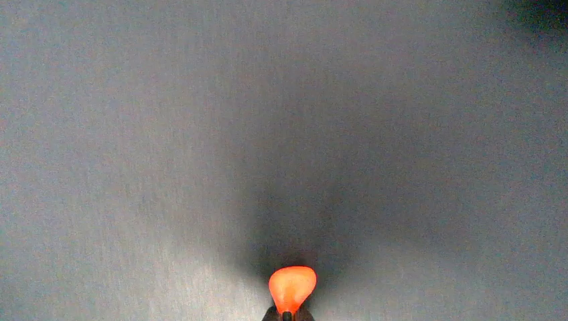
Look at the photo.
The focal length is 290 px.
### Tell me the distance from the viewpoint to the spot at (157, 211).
10.8 cm

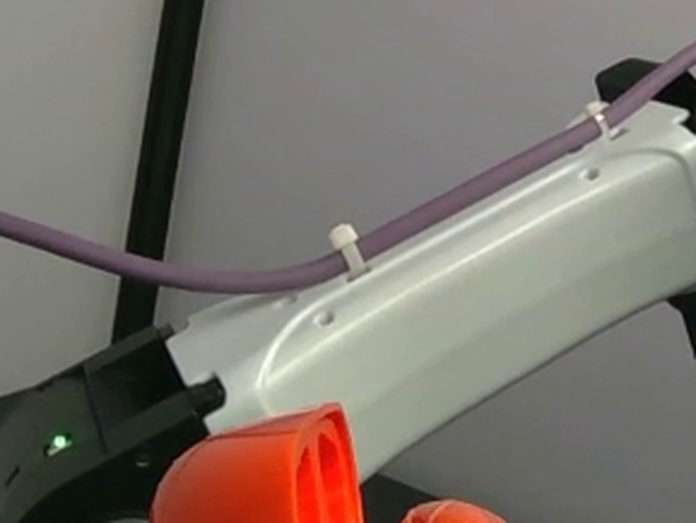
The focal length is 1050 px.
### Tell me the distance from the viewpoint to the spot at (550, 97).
88.2 cm

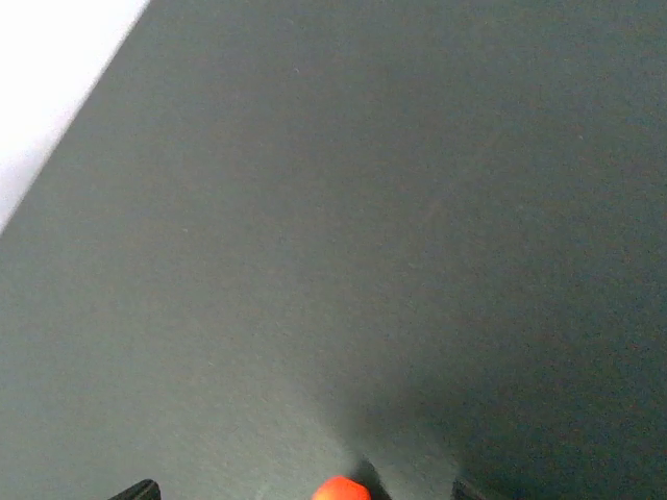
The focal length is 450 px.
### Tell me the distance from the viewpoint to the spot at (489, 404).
11.8 cm

